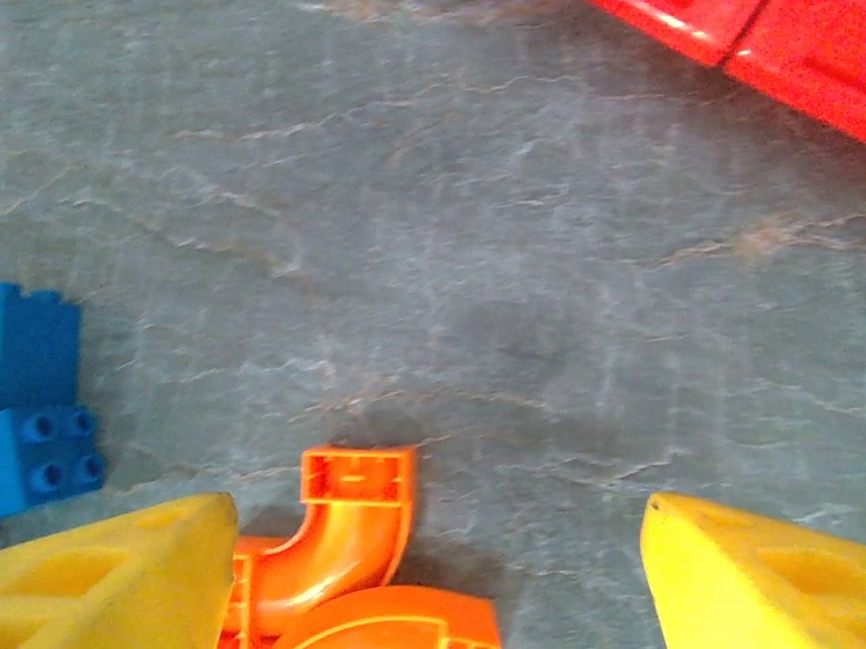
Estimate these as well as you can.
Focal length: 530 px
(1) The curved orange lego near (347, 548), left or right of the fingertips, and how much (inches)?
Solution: Left: 1in.
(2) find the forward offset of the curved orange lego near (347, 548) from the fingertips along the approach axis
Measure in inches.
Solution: About 2in.
